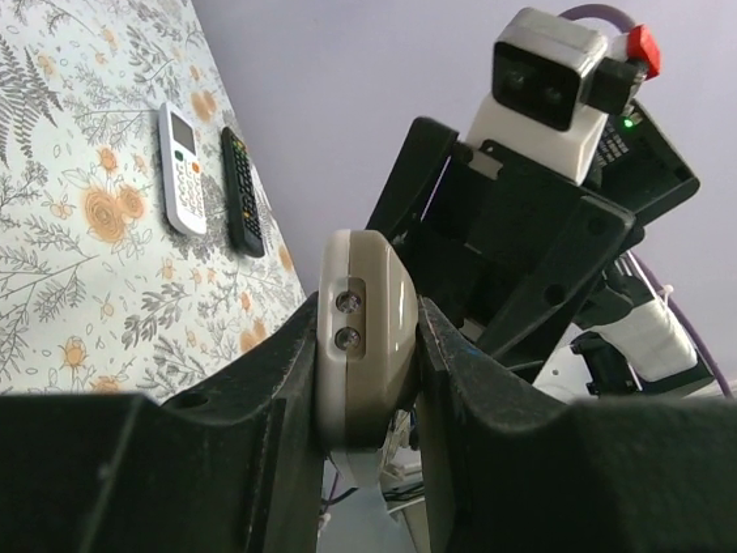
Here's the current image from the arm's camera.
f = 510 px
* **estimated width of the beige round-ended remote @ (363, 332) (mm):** 20
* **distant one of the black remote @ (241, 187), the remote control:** black remote
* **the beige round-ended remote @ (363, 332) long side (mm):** 61
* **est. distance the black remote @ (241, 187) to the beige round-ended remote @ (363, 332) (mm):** 557
